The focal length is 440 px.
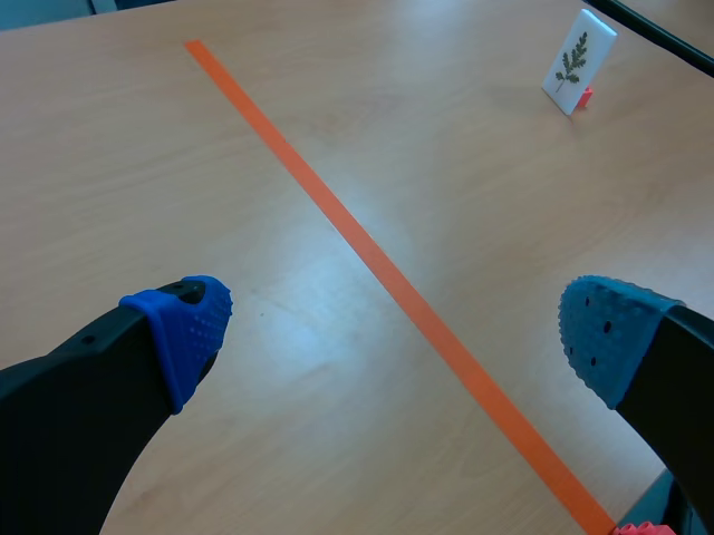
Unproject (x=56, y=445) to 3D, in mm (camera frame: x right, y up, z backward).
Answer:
(-45, -25, -64)

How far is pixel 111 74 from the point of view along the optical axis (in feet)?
1.382

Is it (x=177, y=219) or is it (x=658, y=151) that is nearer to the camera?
(x=177, y=219)

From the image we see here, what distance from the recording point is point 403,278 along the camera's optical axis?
13.36 inches

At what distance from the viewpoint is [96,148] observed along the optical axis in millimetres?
370

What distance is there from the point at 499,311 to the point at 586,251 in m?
0.108

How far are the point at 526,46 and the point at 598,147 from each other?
0.176m

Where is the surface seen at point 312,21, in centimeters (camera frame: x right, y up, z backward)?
(-5.5, 29.6, -50.6)

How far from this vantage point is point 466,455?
0.906 feet

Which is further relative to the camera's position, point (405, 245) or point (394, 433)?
point (405, 245)

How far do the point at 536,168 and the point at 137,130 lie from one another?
0.369 metres

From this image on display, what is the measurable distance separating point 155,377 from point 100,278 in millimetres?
265

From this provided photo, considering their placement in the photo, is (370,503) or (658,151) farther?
(658,151)

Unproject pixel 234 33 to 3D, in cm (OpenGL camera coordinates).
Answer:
(-13.8, 26.5, -47.6)

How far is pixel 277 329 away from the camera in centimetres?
30.5

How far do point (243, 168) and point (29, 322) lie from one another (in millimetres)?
194

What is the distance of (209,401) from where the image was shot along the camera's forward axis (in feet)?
0.901

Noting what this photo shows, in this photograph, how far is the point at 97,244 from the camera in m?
0.323

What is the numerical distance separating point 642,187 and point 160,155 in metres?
0.451

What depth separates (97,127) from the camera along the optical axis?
38.3 centimetres

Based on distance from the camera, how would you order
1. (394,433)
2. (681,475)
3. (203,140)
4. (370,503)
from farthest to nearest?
1. (203,140)
2. (394,433)
3. (370,503)
4. (681,475)

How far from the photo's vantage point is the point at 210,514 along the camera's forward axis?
0.243 metres

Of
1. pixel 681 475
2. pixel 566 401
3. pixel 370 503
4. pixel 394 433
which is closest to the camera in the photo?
pixel 681 475
